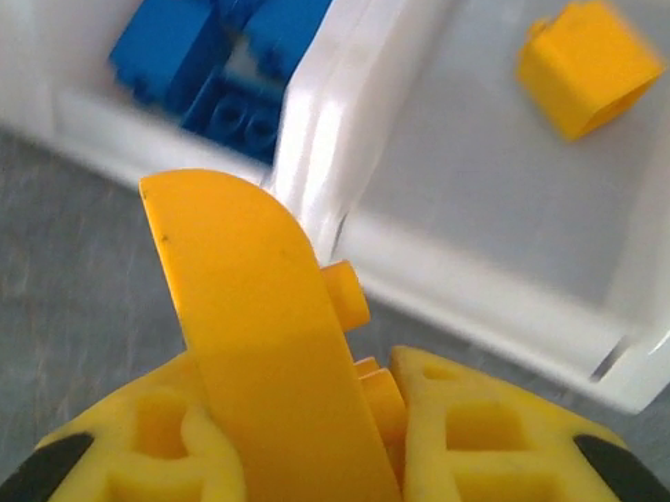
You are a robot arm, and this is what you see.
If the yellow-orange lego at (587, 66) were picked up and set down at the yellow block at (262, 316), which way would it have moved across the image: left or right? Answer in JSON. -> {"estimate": "left"}
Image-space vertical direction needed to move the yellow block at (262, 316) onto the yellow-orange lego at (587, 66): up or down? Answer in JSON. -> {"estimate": "up"}
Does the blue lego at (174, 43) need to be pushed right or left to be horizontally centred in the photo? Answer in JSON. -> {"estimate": "right"}
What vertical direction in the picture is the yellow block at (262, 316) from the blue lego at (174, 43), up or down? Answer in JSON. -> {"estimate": "down"}
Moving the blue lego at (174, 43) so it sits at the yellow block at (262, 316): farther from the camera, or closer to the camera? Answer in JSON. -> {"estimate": "closer"}
